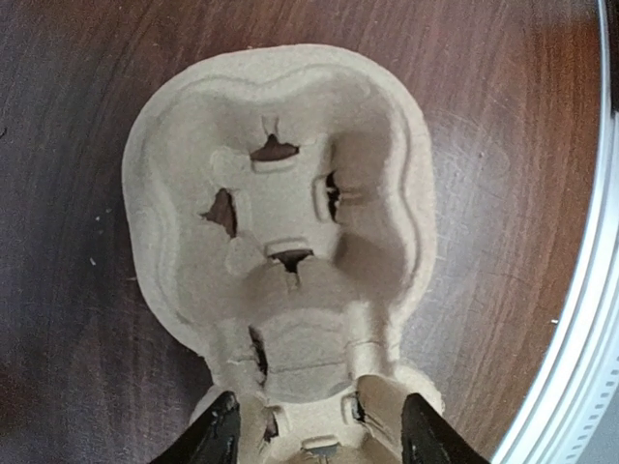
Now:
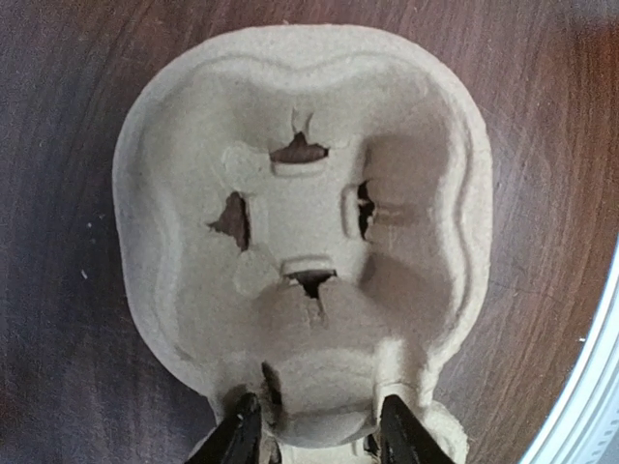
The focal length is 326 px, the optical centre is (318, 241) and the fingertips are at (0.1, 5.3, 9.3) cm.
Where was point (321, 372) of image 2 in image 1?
[297, 329]
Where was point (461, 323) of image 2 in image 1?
[416, 282]
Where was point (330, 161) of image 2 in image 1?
[301, 157]
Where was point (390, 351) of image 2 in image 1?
[358, 312]
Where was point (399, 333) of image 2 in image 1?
[366, 297]
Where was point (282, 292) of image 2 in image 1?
[267, 270]
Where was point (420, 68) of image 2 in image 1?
[360, 72]
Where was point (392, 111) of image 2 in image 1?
[346, 110]
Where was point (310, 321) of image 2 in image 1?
[289, 289]
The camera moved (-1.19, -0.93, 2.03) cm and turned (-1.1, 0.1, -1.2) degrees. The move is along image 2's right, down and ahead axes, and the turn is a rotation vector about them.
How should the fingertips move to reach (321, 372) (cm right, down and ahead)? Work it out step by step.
In image 1: (297, 329)
Lens distortion: too large to triangulate
Estimated depth ~ 9.0 cm
Right of the camera ~ 0.1 cm
Down from the camera ~ 3.8 cm
From the fingertips = (right, down, depth) - fingertips = (0.1, 3.8, 9.0) - (0.1, 5.3, 9.3) = (0.0, -1.5, -0.3) cm
Between the fingers? maybe
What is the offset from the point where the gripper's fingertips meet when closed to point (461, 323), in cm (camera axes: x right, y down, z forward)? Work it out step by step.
In image 1: (416, 282)
Lens distortion: too large to triangulate
Estimated depth ~ 8.9 cm
Right of the camera ~ 4.3 cm
Down from the camera ~ 2.4 cm
From the fingertips = (right, down, depth) - fingertips = (4.3, 2.4, 8.9) - (0.1, 5.3, 9.3) = (4.2, -2.9, -0.4) cm
Between the fingers? no
